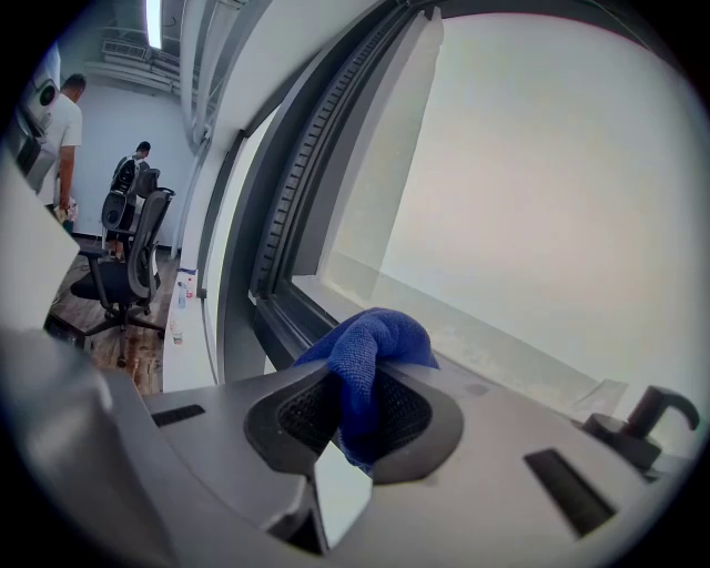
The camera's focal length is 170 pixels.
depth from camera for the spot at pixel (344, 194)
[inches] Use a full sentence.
The spot at pixel (344, 194) appears at a camera distance of 8.6 inches.

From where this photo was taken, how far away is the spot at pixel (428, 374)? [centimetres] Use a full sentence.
Looking through the camera, the spot at pixel (428, 374) is about 7.7 centimetres away.

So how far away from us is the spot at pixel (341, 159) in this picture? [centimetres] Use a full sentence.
Seen from the camera, the spot at pixel (341, 159) lies at a depth of 19.1 centimetres.

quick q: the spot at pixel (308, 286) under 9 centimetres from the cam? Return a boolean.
False

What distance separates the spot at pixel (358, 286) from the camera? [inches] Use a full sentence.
From the viewpoint of this photo, the spot at pixel (358, 286) is 7.9 inches away.

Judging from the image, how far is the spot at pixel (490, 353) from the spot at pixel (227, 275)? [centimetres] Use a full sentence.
The segment joining the spot at pixel (490, 353) and the spot at pixel (227, 275) has a length of 30.9 centimetres.

